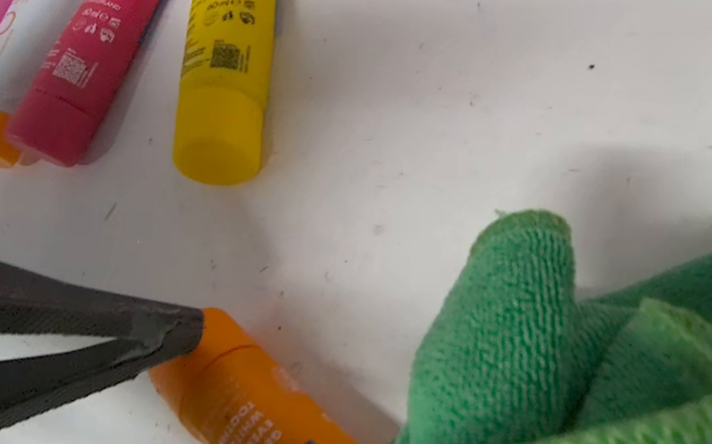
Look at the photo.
> Tell me how far into the scene point x=654, y=410 sits, measured from the camera. Give it in centimetres.
7.0 centimeters
> How much further from the lens than point x=514, y=378 is point x=136, y=333 (centimetres)?
9.3 centimeters
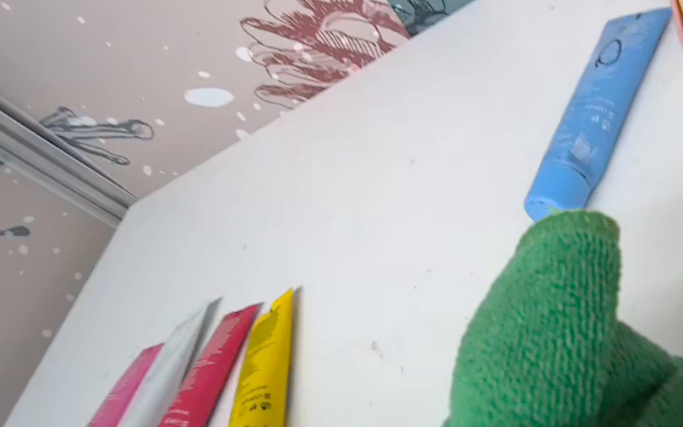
> Tell me how far into the scene point x=586, y=34 sits, measured from the camera. Give it in centimetres.
28.9 centimeters
> How much further from the lens than point x=518, y=52 is point x=201, y=277 (centimetres)?
19.2 centimeters
